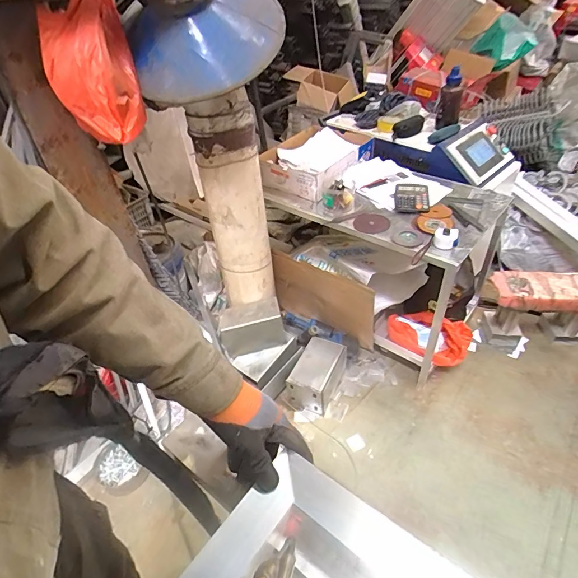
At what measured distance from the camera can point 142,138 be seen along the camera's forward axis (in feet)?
3.793

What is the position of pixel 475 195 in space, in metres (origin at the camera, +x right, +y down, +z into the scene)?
(0.641, -0.323, 1.360)

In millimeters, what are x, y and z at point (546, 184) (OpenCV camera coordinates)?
(1174, -476, 1798)

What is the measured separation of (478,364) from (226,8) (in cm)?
144.5

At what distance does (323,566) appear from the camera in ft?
1.466

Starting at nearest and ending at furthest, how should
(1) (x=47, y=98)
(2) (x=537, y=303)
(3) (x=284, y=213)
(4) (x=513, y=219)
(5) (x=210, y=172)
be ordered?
1. (1) (x=47, y=98)
2. (5) (x=210, y=172)
3. (2) (x=537, y=303)
4. (4) (x=513, y=219)
5. (3) (x=284, y=213)

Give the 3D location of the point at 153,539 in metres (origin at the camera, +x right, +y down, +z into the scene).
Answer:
(-0.413, 0.763, 1.203)

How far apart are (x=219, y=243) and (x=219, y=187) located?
22.9 cm

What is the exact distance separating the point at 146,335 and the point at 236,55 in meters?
0.890

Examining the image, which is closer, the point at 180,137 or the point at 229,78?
the point at 229,78

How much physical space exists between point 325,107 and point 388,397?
200.0cm

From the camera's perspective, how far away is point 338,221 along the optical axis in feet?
4.299

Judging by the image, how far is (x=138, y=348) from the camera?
1.266ft

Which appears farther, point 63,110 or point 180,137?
point 180,137

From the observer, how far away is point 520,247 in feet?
5.741

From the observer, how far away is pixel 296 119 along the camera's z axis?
103.85 inches

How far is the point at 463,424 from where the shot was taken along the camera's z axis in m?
1.375

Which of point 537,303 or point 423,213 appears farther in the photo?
point 537,303

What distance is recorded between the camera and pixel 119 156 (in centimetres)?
228.8

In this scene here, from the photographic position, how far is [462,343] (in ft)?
4.798

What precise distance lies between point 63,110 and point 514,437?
1.681 metres

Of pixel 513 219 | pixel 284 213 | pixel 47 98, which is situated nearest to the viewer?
pixel 47 98

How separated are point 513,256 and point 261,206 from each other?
1.195 metres
